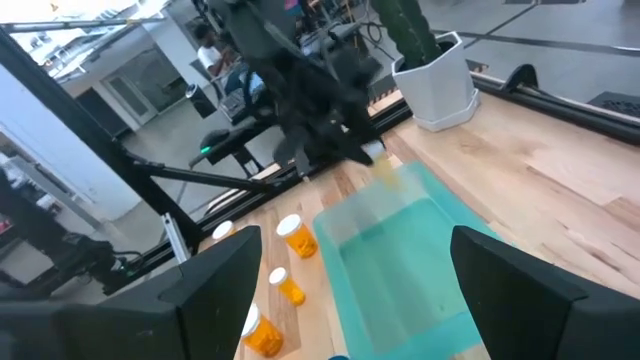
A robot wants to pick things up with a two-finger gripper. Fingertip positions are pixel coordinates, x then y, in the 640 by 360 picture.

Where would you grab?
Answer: [[276, 299], [299, 275]]

